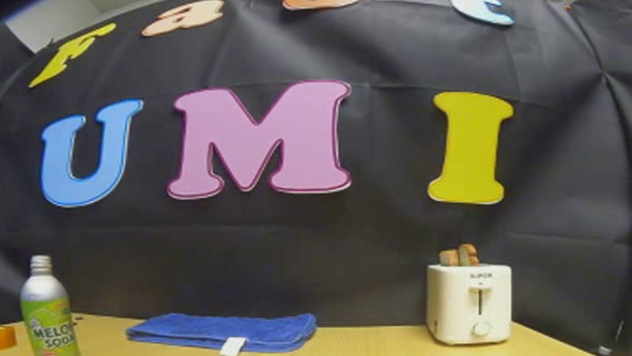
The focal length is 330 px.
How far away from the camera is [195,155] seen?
612mm

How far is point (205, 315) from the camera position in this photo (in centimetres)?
59.2

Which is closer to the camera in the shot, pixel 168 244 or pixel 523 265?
pixel 523 265

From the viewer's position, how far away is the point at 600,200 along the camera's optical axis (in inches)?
19.83

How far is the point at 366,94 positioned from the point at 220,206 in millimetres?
367

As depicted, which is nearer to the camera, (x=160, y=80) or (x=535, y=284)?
(x=535, y=284)

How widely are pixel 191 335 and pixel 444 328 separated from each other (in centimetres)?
42.0

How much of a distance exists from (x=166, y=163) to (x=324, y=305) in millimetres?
466

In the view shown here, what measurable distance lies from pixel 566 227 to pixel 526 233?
0.100 m

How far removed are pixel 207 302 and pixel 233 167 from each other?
12.20 inches

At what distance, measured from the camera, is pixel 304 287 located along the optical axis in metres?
0.589

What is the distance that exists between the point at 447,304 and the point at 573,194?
1.356 ft

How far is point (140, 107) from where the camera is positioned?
623 millimetres

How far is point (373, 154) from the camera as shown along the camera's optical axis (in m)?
0.601

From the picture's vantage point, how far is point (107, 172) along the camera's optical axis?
61.2 centimetres

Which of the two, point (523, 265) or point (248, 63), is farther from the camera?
point (248, 63)

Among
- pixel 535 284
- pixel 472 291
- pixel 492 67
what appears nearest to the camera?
pixel 472 291

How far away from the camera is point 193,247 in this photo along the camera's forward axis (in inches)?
23.76

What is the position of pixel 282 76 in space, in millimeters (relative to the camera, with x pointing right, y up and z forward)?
(-73, 244, 620)

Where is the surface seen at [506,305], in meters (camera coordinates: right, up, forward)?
(0.287, -0.199, 0.389)

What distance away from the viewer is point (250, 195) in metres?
0.606

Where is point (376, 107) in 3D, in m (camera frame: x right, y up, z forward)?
(0.109, 0.163, 0.608)

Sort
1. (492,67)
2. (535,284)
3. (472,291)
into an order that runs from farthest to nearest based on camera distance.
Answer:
(492,67), (535,284), (472,291)
